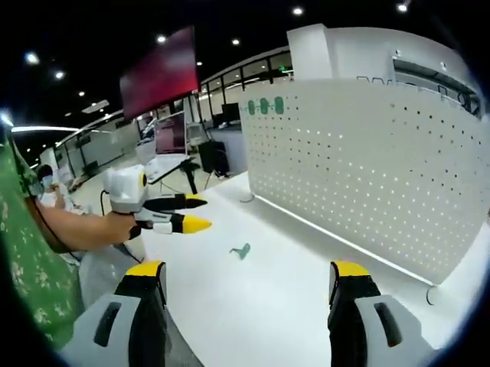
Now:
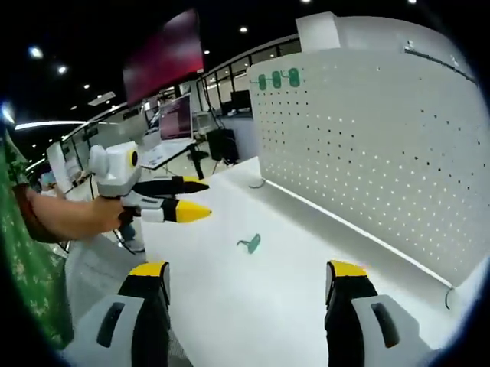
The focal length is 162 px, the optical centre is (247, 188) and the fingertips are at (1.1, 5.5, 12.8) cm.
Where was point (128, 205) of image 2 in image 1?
[140, 219]
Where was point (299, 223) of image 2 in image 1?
[285, 234]
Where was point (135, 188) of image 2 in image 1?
[145, 205]
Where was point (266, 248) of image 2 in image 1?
[255, 256]
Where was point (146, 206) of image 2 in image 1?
[157, 220]
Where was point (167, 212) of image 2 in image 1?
[175, 225]
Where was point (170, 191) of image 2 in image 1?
[174, 208]
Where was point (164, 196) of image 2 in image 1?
[170, 211]
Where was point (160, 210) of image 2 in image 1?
[169, 224]
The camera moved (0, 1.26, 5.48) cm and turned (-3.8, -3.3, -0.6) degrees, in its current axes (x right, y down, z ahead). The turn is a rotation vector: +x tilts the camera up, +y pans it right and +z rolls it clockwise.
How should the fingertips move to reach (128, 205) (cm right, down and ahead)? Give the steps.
Match in image 1: (140, 219)
Lens distortion: too large to triangulate
Depth by eye ~ 17.9 cm
Right of the camera ~ -16.5 cm
Down from the camera ~ 2.3 cm
Offset = (right, down, depth) - fingertips = (-16.5, 2.3, 17.9) - (1.1, 5.5, 12.8) = (-17.6, -3.2, 5.1) cm
Between the fingers? no
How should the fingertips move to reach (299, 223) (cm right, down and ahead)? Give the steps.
Match in image 1: (285, 234)
Lens distortion: small
Corrected for the turn = (285, 234) rotated by (3.8, 3.3, 0.6) degrees = (294, 224)
Shift in x = 294 - 299 = -5 px, too small to triangulate
Depth by eye ~ 35.9 cm
Right of the camera ~ 12.2 cm
Down from the camera ~ 8.1 cm
Offset = (right, down, depth) - fingertips = (12.2, 8.1, 35.9) - (1.1, 5.5, 12.8) = (11.1, 2.6, 23.1) cm
Between the fingers? no
